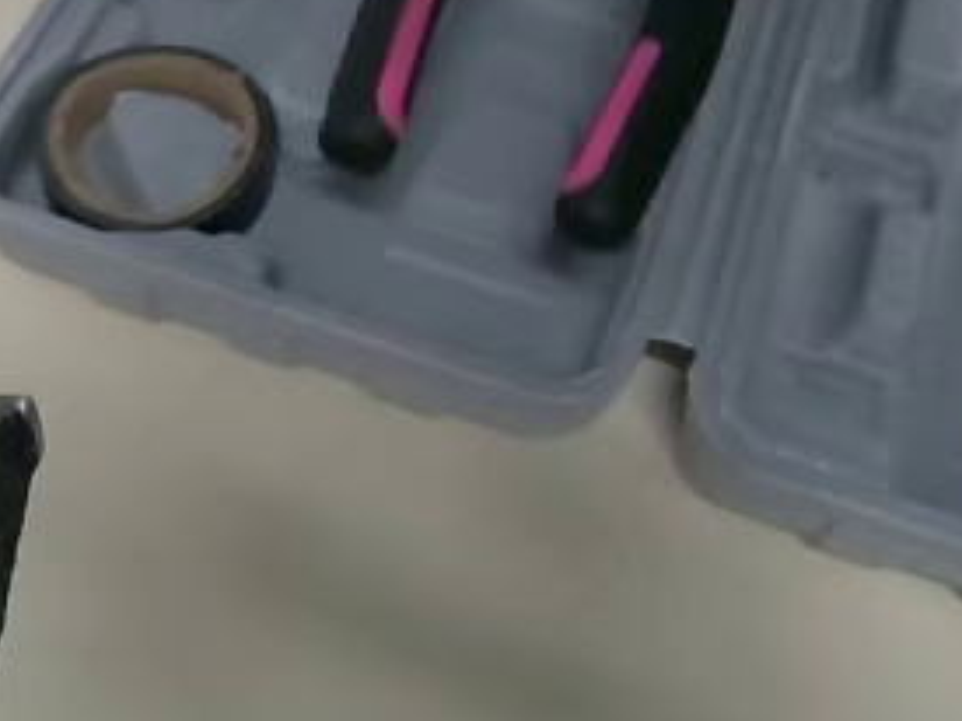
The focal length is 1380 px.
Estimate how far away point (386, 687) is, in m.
0.201
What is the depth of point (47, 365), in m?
0.225
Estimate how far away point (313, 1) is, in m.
0.265
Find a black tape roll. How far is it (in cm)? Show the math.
Pixel: (187, 75)
Edge pixels: (47, 135), (278, 142)
Size in pixels = √((278 - 47)² + (142 - 135)²) = 231 px
Physical size ≈ 4.0 cm
Depth = focal length × physical size / size in pixels = 1380 × 4.0 / 231 = 23.9 cm
